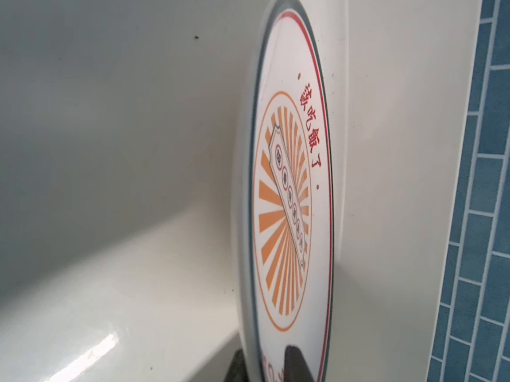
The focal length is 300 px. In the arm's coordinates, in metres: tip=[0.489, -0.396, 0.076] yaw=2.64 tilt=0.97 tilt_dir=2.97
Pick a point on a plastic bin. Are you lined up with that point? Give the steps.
Plastic bin: at (36, 83)
Where the gripper would land if lowered straight down: (263, 362)
Gap right in the picture ≈ -0.033 m
Gap up in the picture ≈ 0.079 m
Picture right, in the arm's axes = (cos(yaw), sin(yaw)) = (cos(2.64), sin(2.64)) = (-0.877, 0.481)
Picture up, in the arm's axes = (-sin(yaw), cos(yaw)) = (-0.481, -0.877)
Move = gap right * picture right + gap up * picture up = -0.033 * (-0.877, 0.481) + 0.079 * (-0.481, -0.877) = (-0.009, -0.085) m
Target = tip + move = (0.489, -0.396) + (-0.009, -0.085) = (0.480, -0.481) m
Distance to move = sqrt((-0.009)^2 + (-0.085)^2) = 0.085 m
Lined up (within 0.02 m)? 0.085 >= 0.02, so no
